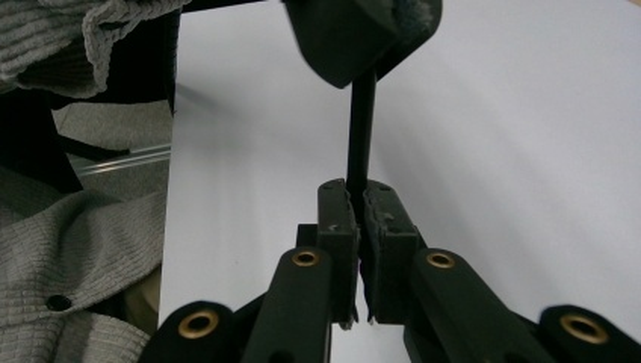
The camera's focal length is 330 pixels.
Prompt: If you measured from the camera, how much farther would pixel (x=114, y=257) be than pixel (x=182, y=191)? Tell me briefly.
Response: That's about 4.4 cm.

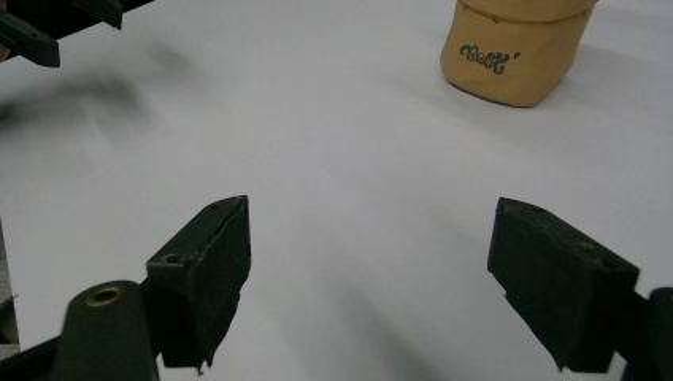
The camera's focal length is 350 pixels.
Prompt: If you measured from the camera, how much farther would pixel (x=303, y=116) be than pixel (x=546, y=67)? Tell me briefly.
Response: That's about 5.6 cm.

